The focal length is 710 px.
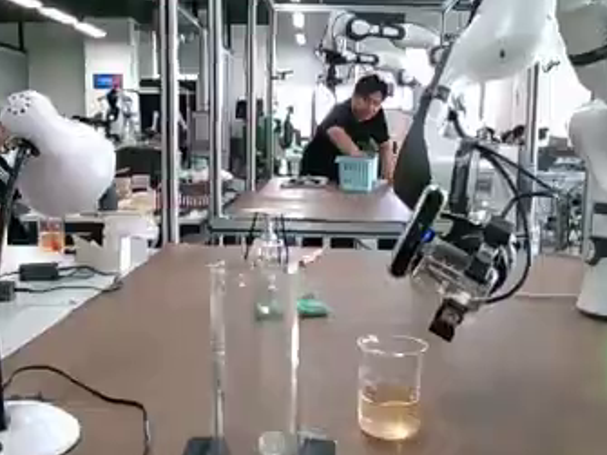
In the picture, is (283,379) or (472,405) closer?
(283,379)

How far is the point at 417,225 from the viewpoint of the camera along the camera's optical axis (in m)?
0.718

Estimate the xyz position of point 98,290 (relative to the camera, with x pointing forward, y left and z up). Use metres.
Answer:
(1.447, 0.423, -0.132)

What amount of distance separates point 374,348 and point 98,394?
1.137 feet

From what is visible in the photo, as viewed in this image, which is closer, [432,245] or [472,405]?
[432,245]

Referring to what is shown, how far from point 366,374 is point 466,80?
355 millimetres

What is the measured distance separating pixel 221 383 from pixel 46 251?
1.871 m

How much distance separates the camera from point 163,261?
175.7 centimetres

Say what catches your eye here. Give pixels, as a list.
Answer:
- upright glass test tube [256,329]

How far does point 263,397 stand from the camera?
13.8cm

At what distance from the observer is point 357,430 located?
2.525 ft

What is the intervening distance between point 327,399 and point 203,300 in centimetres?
54.4

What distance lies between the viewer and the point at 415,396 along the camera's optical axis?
758 millimetres

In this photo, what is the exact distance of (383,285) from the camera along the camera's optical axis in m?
1.505

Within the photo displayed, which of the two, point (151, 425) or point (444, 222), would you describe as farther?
point (151, 425)

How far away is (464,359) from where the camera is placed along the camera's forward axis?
1.022 meters

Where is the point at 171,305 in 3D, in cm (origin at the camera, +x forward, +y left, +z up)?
(131.5, 24.8, -14.7)

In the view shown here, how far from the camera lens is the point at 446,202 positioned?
73.4 centimetres
